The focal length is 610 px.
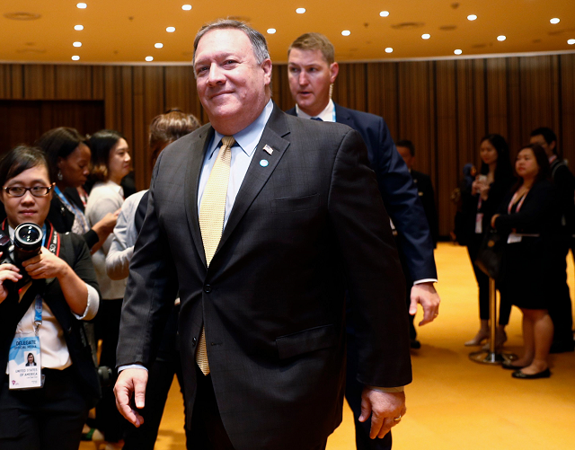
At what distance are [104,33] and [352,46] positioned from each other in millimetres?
4936

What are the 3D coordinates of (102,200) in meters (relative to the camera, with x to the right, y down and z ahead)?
(-1.06, -0.14, 3.49)

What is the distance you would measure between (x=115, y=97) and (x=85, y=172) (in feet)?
37.4

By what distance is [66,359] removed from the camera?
215 cm

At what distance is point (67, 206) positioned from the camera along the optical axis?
3305 mm

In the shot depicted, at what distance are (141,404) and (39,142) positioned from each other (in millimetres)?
2454

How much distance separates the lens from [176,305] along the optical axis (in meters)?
2.43

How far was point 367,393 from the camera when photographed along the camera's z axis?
5.26 ft

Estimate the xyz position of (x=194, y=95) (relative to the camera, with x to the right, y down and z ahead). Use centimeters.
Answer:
(-222, -309, 1455)

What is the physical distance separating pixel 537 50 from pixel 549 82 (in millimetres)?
864

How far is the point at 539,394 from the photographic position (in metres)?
4.16

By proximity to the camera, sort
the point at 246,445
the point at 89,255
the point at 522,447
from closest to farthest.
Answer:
the point at 246,445
the point at 89,255
the point at 522,447

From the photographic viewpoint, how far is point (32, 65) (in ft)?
45.1

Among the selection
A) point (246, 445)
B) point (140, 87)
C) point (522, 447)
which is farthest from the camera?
point (140, 87)

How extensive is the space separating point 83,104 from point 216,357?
13.9 metres

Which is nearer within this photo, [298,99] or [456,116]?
[298,99]

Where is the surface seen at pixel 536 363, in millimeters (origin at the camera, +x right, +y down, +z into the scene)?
(1855, 1029, 4535)

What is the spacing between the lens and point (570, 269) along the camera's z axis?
10.1m

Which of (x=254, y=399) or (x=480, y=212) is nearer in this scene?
(x=254, y=399)

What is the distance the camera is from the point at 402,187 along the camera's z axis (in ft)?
8.44

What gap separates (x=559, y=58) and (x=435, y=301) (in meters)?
13.5

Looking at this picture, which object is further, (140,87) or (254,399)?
(140,87)

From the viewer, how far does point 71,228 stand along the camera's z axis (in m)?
3.21
